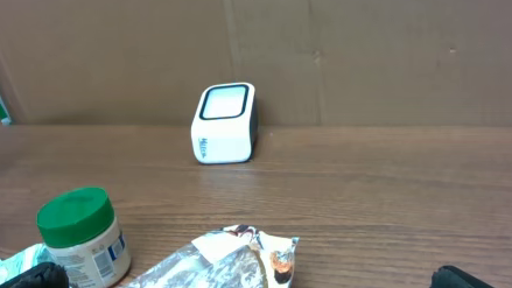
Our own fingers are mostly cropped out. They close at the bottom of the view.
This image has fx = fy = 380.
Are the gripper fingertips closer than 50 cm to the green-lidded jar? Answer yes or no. Yes.
